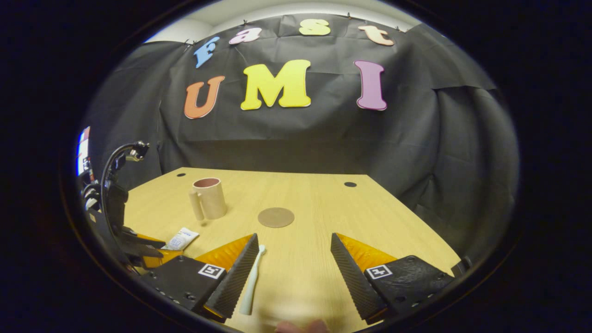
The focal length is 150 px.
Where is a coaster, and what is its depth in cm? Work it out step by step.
Position in the image: (275, 217)
Endpoints: (257, 217), (294, 217)
Span in the image = 294 - 257 = 37 px
Real span ≈ 9.1 cm
Depth = focal length * real span / span in the image = 150 * 9.1 / 37 = 36.9 cm
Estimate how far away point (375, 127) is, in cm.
58.8
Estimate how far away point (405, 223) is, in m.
0.29
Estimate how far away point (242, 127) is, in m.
0.67
